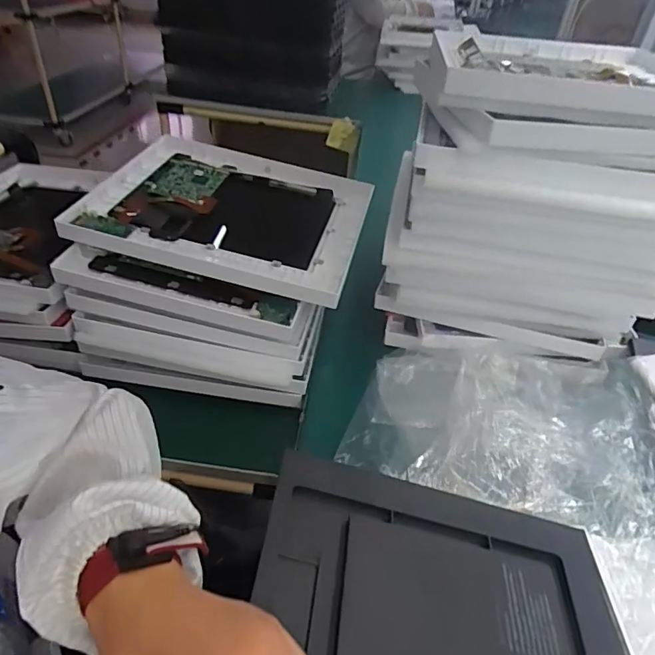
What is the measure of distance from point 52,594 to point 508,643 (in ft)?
0.899

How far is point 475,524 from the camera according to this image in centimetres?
36.7

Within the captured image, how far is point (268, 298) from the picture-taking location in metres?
0.517

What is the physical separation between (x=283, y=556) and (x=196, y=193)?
1.440 feet

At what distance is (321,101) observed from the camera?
1384 millimetres

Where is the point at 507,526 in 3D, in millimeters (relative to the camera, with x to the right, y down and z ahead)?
(137, 151, 375)

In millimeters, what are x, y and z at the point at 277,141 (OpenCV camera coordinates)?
(-146, -539, 1426)

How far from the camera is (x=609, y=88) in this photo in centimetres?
37.6

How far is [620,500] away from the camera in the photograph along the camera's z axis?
1.355ft

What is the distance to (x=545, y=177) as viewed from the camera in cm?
39.0

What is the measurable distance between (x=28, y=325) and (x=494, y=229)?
485mm

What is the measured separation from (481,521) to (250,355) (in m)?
0.270

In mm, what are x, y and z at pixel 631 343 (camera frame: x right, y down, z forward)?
(343, 18, 556)

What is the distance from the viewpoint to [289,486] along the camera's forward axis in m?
0.349

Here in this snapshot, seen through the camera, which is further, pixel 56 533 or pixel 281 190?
pixel 281 190

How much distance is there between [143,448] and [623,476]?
0.395m

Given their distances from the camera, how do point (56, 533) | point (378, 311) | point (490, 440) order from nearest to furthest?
point (56, 533) < point (490, 440) < point (378, 311)

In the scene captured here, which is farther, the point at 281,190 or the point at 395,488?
the point at 281,190

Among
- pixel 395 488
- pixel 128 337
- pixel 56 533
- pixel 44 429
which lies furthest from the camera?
pixel 128 337

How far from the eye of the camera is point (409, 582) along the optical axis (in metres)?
0.325

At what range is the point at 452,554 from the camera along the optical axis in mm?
346

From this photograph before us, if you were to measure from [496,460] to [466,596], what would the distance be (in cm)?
13.3

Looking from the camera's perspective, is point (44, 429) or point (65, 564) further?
point (44, 429)
